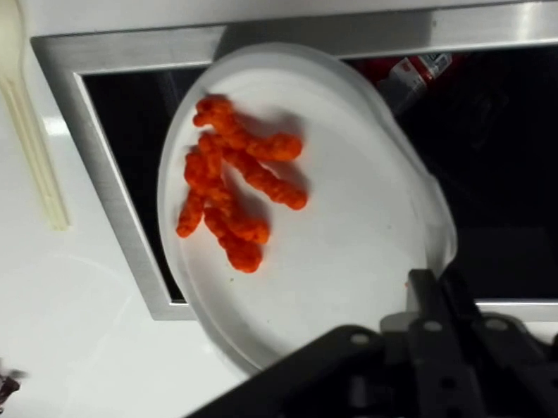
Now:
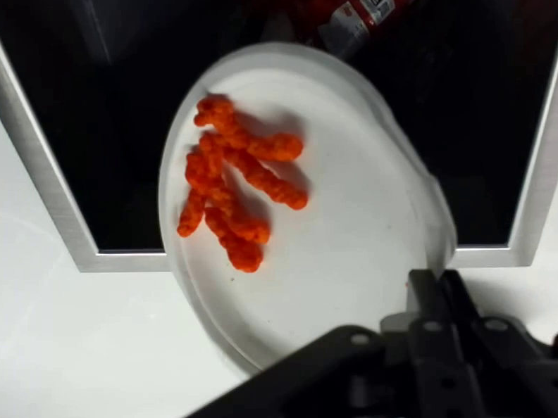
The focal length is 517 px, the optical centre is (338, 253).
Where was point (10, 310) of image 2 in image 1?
[88, 353]
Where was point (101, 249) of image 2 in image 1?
[173, 299]
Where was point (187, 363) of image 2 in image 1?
hidden
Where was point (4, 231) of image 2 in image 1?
[88, 281]
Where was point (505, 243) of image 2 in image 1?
out of view
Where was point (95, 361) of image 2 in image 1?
[161, 403]
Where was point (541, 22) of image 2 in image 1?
out of view
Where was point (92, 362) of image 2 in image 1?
[159, 404]
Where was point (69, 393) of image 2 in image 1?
out of view
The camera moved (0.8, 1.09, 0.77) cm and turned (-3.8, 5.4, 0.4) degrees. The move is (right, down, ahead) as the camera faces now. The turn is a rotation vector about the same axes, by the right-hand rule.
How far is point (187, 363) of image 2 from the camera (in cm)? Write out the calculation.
Same point in image 1: hidden, so can't triangulate
Estimated depth: about 40.7 cm
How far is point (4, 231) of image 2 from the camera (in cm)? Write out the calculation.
Same point in image 1: (88, 281)
Lens distortion: small
With the camera's turn undone = (88, 281) rotated by (3.8, -5.4, -0.4) degrees = (25, 249)
Disparity in x = 25 - 4 = 21 px
Pixels from centre = 25 - 338 = -313 px
Depth = (focal length * move right - pixels from centre * move ahead) / disparity = (517 * 0.8 - (-313) * 0.77) / 21 = (413.6 - (-241.01)) / 21 = 654.61 / 21 = 31.2 cm
